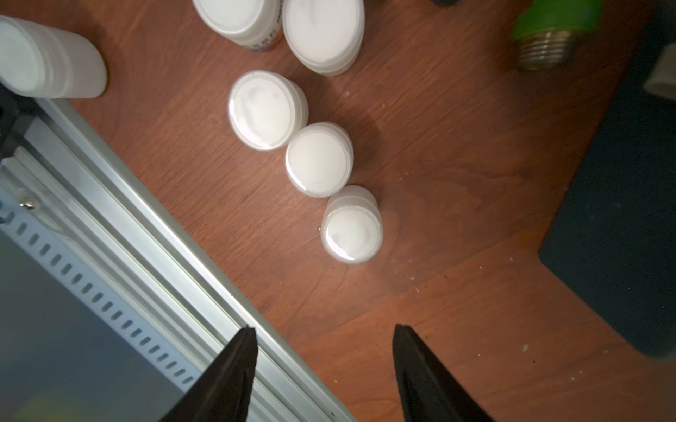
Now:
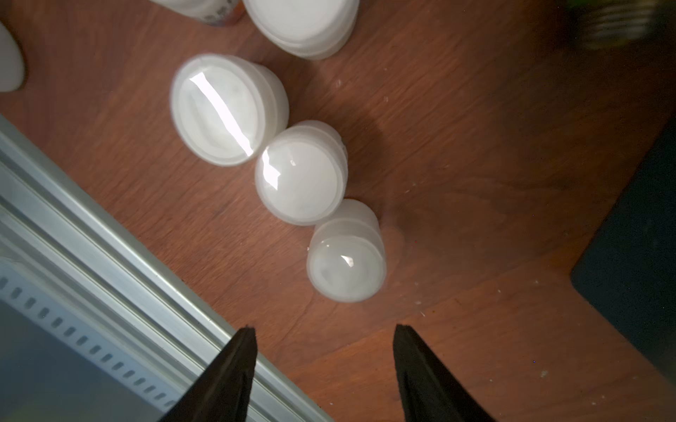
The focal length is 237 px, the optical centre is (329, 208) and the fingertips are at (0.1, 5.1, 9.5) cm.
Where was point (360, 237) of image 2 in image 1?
[363, 207]
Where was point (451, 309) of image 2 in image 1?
[440, 284]
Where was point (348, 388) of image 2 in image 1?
[352, 365]
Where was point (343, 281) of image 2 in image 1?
[350, 244]
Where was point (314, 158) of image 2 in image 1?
[330, 145]
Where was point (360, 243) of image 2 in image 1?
[362, 212]
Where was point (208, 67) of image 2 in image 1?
[257, 79]
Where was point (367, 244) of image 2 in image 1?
[368, 213]
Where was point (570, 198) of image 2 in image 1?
[531, 185]
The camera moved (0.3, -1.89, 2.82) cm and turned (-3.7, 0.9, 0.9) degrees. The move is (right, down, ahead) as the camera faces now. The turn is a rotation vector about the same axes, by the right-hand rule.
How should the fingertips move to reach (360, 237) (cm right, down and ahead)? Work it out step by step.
Same point in image 1: (363, 207)
Lens distortion: small
Without the rotation = (363, 207) rotated by (3.7, -0.9, -0.9) degrees = (359, 191)
Disparity in y = 191 - 237 = -46 px
Pixels from centre = 191 - 208 = -17 px
Depth = (focal length * move down - pixels from centre * move ahead) / disparity = (237 * (-1.89) - (-17) * 2.82) / (-46) = (-447.93 - (-47.94)) / (-46) = -399.99 / (-46) = 8.7 cm
Right of the camera = (x - centre x) * depth / focal length = (360 - 329) * 8.7 / 237 = 1.1 cm
Down from the camera = (y - centre y) * depth / focal length = (237 - 208) * 8.7 / 237 = 1.1 cm
From the fingertips = (right, down, depth) - fingertips = (1.1, 1.1, 8.7) - (0.1, 5.1, 9.5) = (1.0, -4.0, -0.8) cm
Would the fingertips close on that exact spot? no
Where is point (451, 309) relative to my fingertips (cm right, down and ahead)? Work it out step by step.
Same point in image 1: (440, 284)
Lens distortion: small
Without the rotation = (440, 284) rotated by (3.7, -0.9, -0.9) degrees = (435, 265)
Disparity in y = 265 - 309 = -44 px
Pixels from centre = 265 - 208 = 57 px
Depth = (focal length * move down - pixels from centre * move ahead) / disparity = (237 * (-1.89) - 57 * 2.82) / (-44) = (-447.93 - 160.74) / (-44) = -608.67 / (-44) = 13.8 cm
Right of the camera ≈ 7.1 cm
Down from the camera ≈ 5.5 cm
From the fingertips = (right, down, depth) - fingertips = (7.1, 5.5, 13.8) - (0.1, 5.1, 9.5) = (7.0, 0.4, 4.3) cm
Would the fingertips close on that exact spot? no
